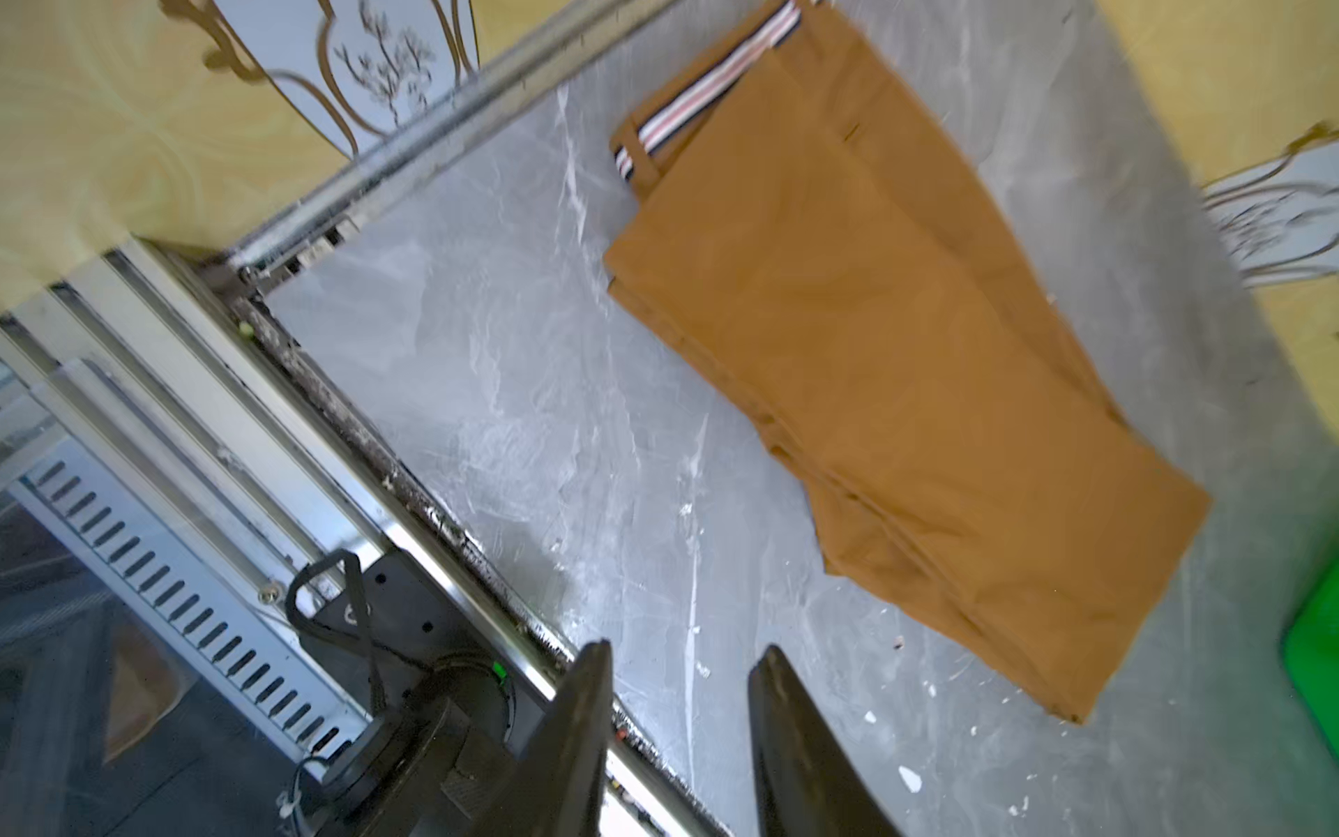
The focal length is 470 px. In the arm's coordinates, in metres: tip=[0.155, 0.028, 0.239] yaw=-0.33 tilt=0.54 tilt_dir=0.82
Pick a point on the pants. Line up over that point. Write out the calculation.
Pants: pixel (905, 349)
Spot straight below the gripper: (592, 491)
Offset right in the picture ≈ 0.240 m
Offset up in the picture ≈ 0.097 m
Picture right, in the arm's axes = (cos(yaw), sin(yaw)) = (cos(-0.33), sin(-0.33)) = (0.946, -0.324)
Picture up, in the arm's axes = (-sin(yaw), cos(yaw)) = (0.324, 0.946)
Move = offset right × picture right + offset up × picture up = 0.240 × (0.946, -0.324) + 0.097 × (0.324, 0.946) = (0.258, 0.014) m
Target = tip + move = (0.155, 0.028) + (0.258, 0.014) = (0.413, 0.042) m
Distance to move = √(0.258² + 0.014²) = 0.258 m
Lined up before the move (within 0.02 m)? 0.258 ≥ 0.02, so no
